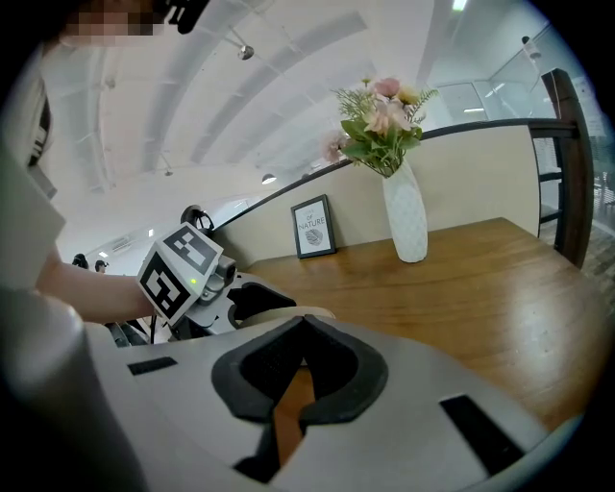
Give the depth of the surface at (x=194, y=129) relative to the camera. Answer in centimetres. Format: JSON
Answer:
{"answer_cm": 228.2}
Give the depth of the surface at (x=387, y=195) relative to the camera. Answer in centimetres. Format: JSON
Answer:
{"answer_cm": 24.2}
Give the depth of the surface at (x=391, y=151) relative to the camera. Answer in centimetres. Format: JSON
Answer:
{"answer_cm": 17.3}
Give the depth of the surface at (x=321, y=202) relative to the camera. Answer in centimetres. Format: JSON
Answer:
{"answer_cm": 48.1}
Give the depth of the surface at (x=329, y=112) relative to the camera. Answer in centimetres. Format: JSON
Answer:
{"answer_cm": 325.0}
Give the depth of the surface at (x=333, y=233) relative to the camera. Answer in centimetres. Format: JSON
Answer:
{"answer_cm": 49.8}
